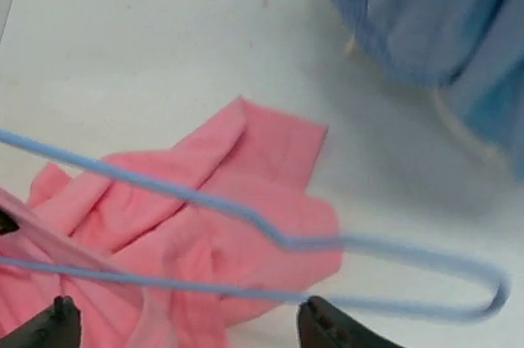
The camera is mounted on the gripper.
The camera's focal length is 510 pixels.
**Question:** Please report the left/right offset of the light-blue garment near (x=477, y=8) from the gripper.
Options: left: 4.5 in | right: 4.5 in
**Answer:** right: 4.5 in

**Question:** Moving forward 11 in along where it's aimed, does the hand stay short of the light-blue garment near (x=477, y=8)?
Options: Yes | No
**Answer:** No

